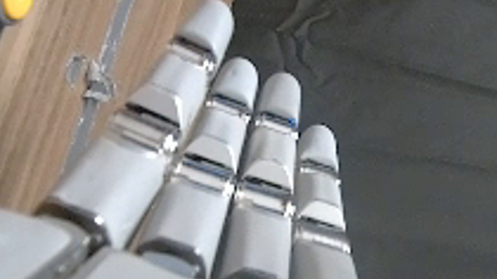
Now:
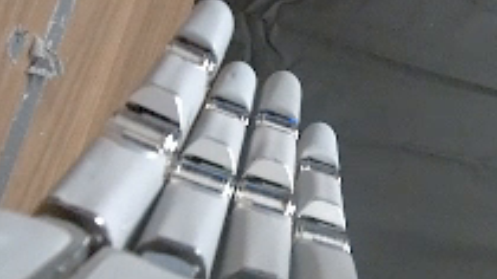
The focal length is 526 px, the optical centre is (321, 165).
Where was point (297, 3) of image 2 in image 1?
[327, 20]
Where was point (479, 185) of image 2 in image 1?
out of view
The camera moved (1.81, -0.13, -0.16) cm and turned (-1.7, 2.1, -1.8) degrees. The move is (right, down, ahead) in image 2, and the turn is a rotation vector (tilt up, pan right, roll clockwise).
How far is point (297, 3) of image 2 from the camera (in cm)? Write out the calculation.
Same point in image 1: (327, 20)
Lens distortion: small, but non-square pixels can throw off triangulation
Depth ≈ 60.0 cm
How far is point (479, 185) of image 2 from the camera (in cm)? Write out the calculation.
Same point in image 1: out of view, so can't triangulate
Depth ≈ 59.3 cm
